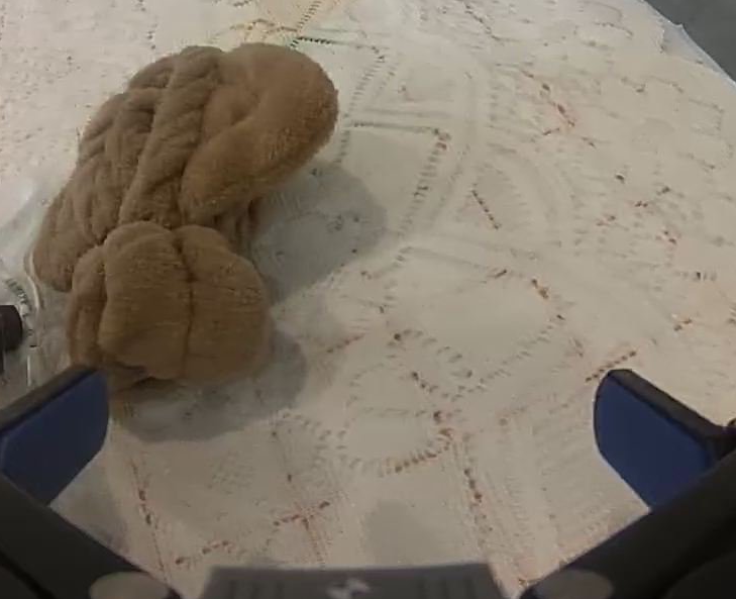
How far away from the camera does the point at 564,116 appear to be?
0.908 ft

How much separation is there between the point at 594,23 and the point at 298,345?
186 millimetres

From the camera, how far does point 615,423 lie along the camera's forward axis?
0.403ft

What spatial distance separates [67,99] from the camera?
1.174ft

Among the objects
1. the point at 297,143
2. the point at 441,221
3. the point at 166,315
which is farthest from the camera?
the point at 441,221

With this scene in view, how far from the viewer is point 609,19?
11.83 inches

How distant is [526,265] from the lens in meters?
0.247

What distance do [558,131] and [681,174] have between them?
0.050 metres

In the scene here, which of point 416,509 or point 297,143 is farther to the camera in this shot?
point 297,143

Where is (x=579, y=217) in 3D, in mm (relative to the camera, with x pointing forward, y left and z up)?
(252, -72, 27)

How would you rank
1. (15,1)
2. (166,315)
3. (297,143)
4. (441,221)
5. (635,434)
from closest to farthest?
(635,434) < (166,315) < (297,143) < (441,221) < (15,1)

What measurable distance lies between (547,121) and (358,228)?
0.274ft

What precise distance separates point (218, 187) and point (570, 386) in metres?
0.123

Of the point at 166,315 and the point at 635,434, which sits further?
the point at 166,315

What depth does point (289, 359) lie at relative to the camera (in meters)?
0.249

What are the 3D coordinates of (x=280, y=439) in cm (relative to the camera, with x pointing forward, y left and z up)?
(23.3, 2.7, -4.4)

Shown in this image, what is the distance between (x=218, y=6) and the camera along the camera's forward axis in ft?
1.209

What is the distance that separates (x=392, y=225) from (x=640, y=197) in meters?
0.089

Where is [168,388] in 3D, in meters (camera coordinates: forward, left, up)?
(0.251, 0.067, -0.031)

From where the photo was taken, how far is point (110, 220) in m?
0.228

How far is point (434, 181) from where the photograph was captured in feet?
0.903

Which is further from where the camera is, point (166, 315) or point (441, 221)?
point (441, 221)

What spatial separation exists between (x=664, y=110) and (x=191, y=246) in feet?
0.595
